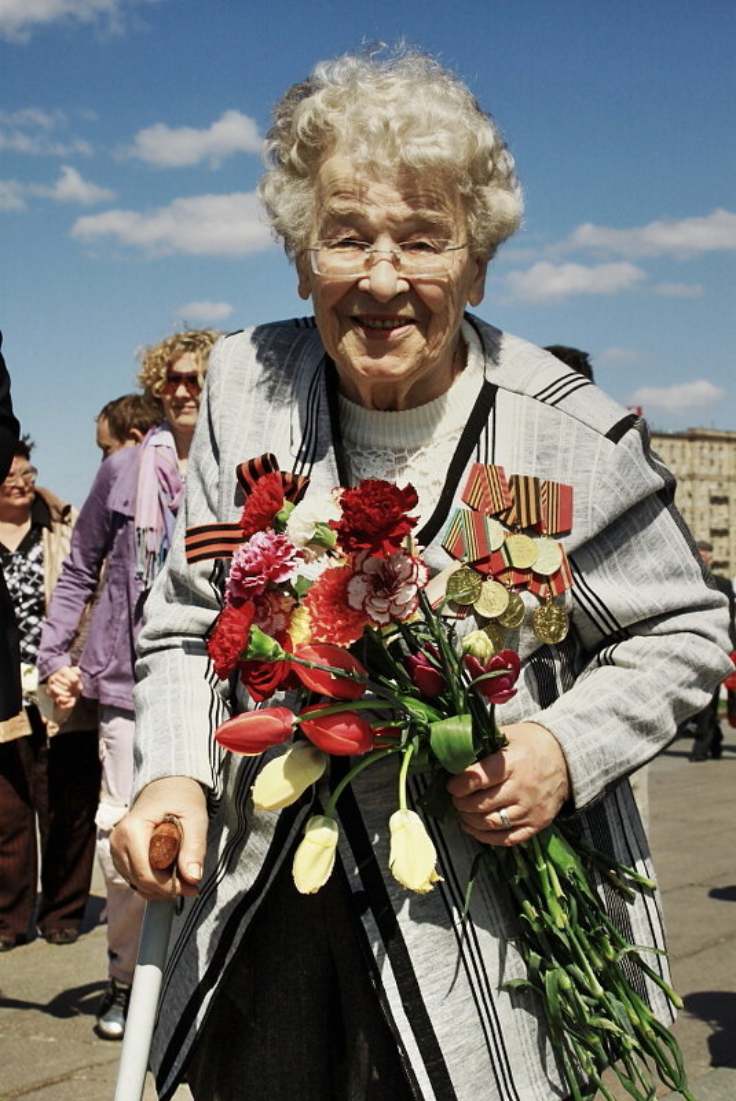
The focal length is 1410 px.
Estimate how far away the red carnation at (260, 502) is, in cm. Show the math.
Endpoints: (280, 473), (246, 538)
Actual span ≈ 10.7 cm
Span in the image = √((280 − 246)² + (538 − 473)²) = 73 px
Depth = focal length × actual span / span in the image = 1410 × 10.7 / 73 = 206.7 cm
